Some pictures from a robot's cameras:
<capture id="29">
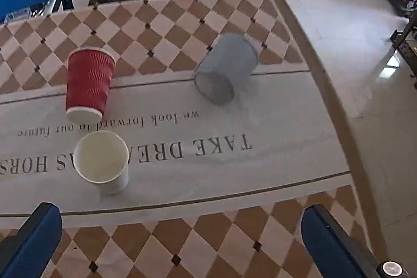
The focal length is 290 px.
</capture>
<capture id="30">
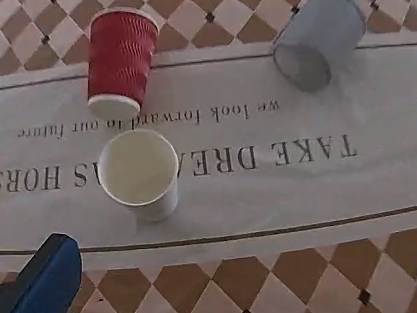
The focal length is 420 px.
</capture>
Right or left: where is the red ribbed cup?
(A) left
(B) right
A
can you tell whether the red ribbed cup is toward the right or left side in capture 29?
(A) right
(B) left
B
